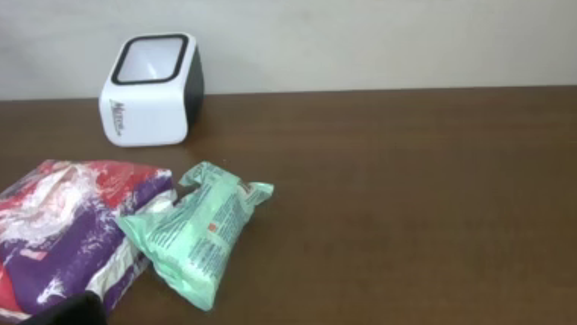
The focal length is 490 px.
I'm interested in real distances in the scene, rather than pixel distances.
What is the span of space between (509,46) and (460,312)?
0.386 meters

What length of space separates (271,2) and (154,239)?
0.357m

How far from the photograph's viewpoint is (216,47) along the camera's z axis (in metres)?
0.635

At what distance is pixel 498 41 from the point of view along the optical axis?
1.860 feet

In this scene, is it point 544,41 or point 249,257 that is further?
point 544,41

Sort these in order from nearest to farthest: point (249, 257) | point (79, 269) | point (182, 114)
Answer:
point (79, 269) < point (249, 257) < point (182, 114)

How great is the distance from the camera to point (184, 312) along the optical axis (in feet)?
1.124

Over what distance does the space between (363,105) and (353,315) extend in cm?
32.2

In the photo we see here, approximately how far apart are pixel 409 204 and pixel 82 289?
0.815 ft

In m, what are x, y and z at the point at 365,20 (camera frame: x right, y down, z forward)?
(0.093, -0.172, 0.582)

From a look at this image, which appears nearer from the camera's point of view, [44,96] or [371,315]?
[371,315]

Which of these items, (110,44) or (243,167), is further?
(110,44)

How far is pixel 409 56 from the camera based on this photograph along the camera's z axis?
59.7 centimetres

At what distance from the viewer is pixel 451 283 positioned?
33.0 centimetres

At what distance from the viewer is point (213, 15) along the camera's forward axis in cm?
61.3

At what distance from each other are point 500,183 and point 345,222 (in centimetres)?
14.6

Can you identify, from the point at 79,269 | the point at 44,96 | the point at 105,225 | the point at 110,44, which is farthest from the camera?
the point at 44,96

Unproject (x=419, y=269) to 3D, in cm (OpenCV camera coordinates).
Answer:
(9.4, 7.6, 34.6)

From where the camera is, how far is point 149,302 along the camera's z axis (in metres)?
0.354

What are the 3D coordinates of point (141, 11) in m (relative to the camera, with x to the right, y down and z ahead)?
(-0.179, -0.187, 0.625)

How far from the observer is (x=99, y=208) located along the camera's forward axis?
349 mm

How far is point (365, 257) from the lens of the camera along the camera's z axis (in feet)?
1.196

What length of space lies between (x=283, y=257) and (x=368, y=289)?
0.072m
